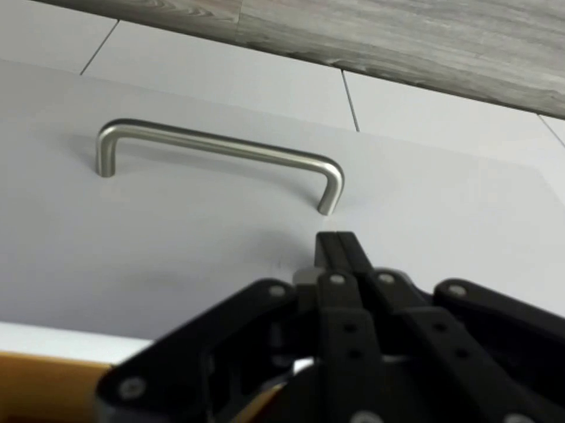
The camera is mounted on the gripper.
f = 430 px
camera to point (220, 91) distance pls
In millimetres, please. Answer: 649 millimetres
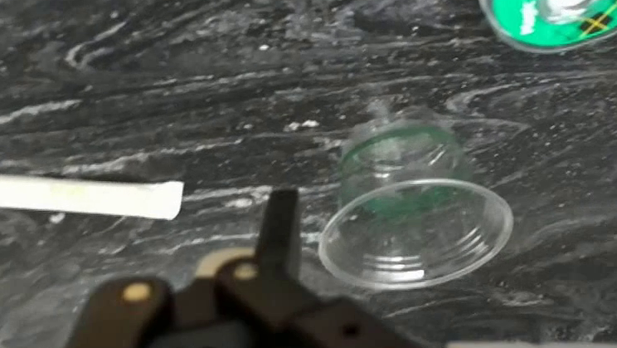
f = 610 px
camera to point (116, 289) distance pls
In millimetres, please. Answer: 110 millimetres
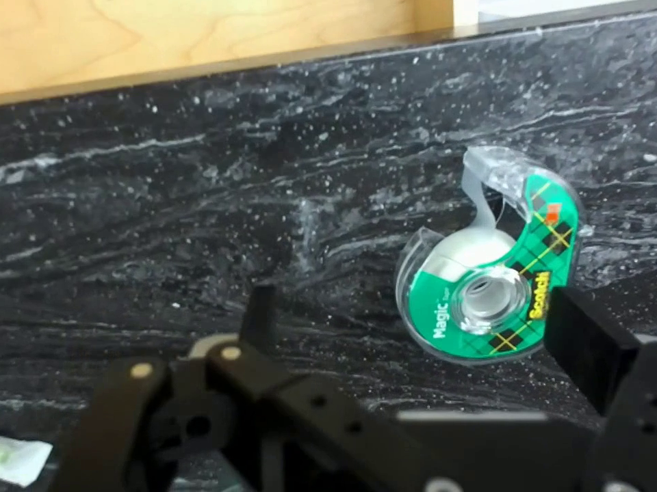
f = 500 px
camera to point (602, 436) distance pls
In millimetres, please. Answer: 82 millimetres
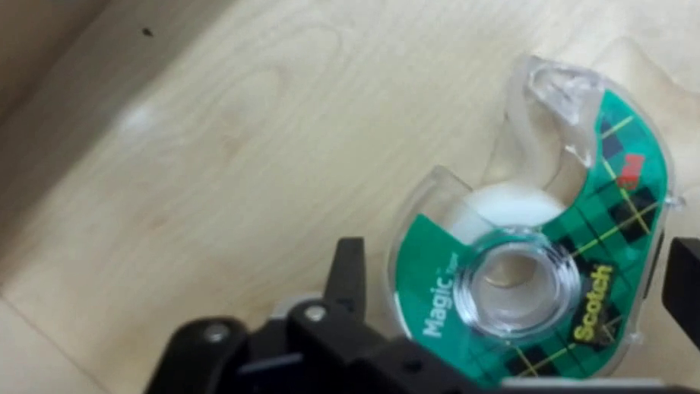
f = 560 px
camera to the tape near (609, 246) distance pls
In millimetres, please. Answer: 154 millimetres
